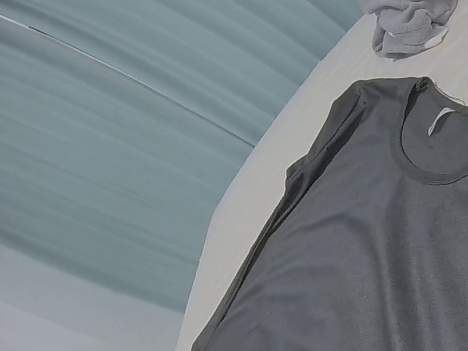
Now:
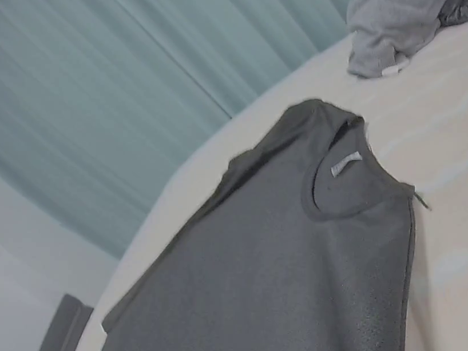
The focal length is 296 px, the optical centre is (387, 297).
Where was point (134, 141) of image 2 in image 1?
[164, 194]
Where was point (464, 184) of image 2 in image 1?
out of view
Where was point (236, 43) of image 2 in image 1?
[236, 74]
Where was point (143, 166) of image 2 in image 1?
[178, 215]
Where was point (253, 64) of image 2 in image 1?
[259, 90]
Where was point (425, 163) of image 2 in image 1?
out of view
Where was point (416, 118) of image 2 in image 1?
out of view
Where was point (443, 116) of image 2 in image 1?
out of view
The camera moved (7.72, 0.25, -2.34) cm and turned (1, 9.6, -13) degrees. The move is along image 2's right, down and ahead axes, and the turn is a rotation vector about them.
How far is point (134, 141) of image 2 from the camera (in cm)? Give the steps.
Same point in image 1: (164, 194)
Lens distortion: too large to triangulate
Depth by eye ≈ 131.9 cm
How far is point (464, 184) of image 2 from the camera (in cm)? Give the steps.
Same point in image 1: out of view, so can't triangulate
Depth by eye ≈ 18.1 cm
